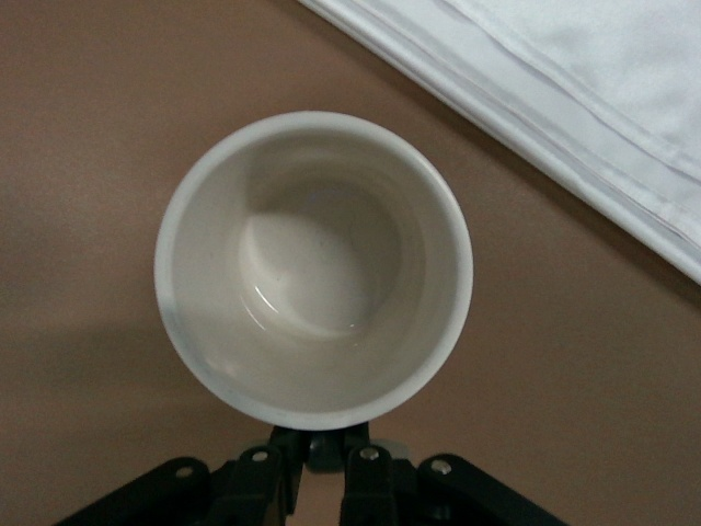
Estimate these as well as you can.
<question>What's the left-right and up-down distance between where the gripper is pointing and the mug seen at [314, 279]?</question>
<answer>Left 0.01 m; up 0.05 m.</answer>
<question>From where this photo was taken, how far away is the mug seen at [314, 279]?</question>
<answer>0.18 m.</answer>
